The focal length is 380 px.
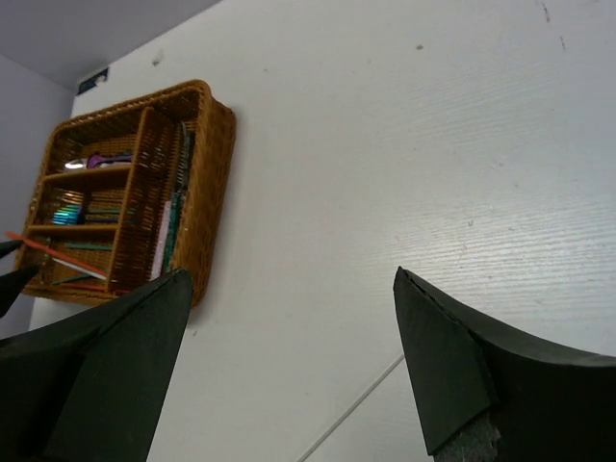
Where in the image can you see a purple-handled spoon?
[101,160]

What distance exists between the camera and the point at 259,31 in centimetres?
52.4

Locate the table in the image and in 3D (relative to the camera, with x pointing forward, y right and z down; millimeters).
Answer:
(291, 274), at (404, -18, 41)

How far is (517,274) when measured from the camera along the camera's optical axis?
0.294 m

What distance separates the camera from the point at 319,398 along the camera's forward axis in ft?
1.166

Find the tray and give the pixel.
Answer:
(217, 164)

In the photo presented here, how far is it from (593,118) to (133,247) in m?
0.514

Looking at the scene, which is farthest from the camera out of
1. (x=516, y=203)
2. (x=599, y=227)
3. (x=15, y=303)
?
(x=15, y=303)

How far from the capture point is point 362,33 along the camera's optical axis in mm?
430

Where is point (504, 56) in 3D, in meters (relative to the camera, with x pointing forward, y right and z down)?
(0.340, 0.179, -0.164)

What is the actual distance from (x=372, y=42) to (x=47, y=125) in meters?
0.709

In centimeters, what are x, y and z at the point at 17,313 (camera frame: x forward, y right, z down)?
(68.3, -53.3, 14.0)

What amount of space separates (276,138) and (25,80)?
0.632m

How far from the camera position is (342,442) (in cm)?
33.5

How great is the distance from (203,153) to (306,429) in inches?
12.38

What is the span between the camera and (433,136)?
357 mm

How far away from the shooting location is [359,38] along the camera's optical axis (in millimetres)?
430

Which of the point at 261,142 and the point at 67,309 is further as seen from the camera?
the point at 67,309

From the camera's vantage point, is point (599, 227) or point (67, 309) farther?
point (67, 309)

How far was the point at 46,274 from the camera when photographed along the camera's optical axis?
63.5cm
